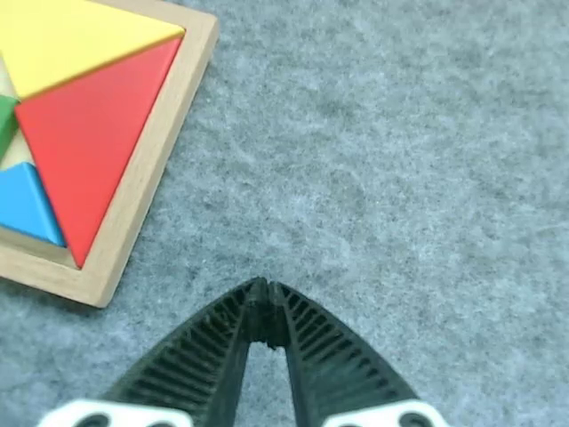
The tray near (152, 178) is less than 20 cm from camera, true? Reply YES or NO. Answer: YES
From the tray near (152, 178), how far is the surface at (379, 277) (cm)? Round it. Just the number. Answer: 9
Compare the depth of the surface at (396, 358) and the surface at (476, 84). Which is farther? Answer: surface at (476, 84)
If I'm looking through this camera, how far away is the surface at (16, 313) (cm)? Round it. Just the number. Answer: 14
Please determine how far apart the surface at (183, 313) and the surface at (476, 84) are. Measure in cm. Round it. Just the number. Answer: 15
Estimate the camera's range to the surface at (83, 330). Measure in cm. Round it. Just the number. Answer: 14
